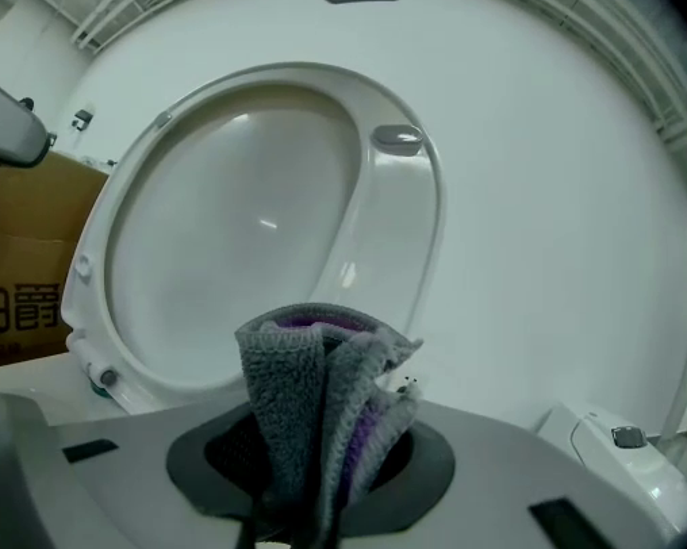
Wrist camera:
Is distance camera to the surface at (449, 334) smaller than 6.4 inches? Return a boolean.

true

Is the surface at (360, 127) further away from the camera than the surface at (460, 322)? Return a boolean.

true

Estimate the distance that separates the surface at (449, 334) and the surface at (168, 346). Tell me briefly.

Looks like 8.3 inches.

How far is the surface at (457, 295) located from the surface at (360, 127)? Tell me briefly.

Around 6.0 inches.

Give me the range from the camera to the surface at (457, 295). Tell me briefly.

It's 5.1 inches away.

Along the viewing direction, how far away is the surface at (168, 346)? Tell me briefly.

4.8 inches.

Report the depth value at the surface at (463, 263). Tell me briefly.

I'd say 5.4 inches.

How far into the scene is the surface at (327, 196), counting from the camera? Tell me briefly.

It's roughly 5.8 inches from the lens.

